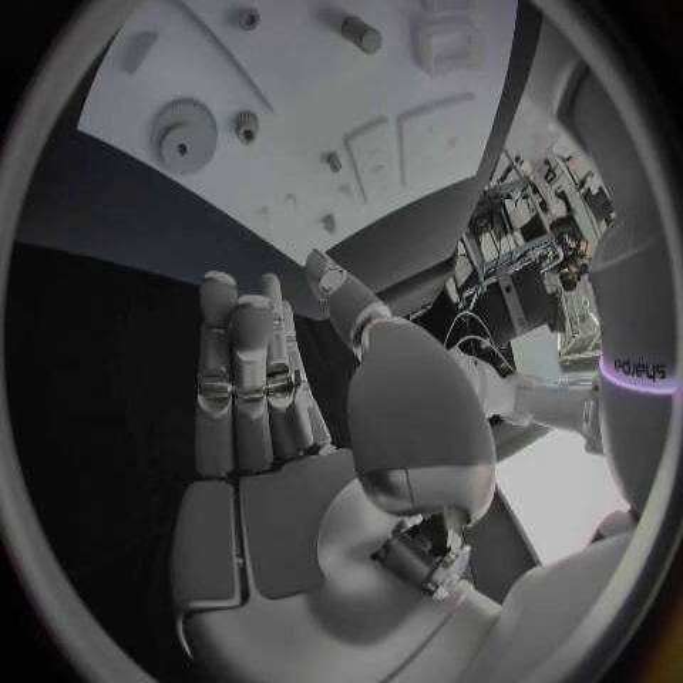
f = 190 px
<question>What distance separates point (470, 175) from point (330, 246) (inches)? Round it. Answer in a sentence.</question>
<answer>The distance is about 12 inches.</answer>
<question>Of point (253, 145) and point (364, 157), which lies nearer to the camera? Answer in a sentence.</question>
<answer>Point (253, 145) is the nearer one.</answer>
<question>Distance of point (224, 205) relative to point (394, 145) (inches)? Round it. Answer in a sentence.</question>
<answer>That's roughly 9 inches.</answer>
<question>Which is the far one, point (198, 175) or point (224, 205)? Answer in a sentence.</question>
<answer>That would be point (224, 205).</answer>
